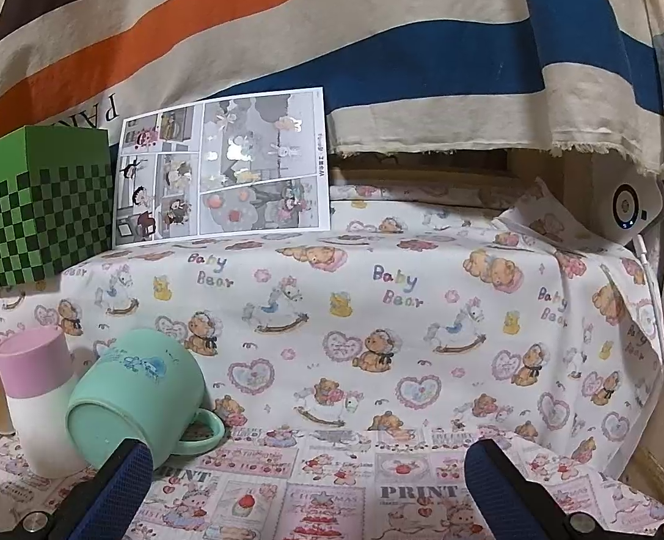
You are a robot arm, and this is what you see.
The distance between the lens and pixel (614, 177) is 287 mm.
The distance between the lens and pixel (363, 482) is 226 mm.
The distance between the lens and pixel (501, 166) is 392 mm.
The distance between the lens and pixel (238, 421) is 287 mm.
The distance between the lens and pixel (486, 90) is 256 mm.
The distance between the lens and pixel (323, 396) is 282 mm.
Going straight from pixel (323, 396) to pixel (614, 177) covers 348 mm.
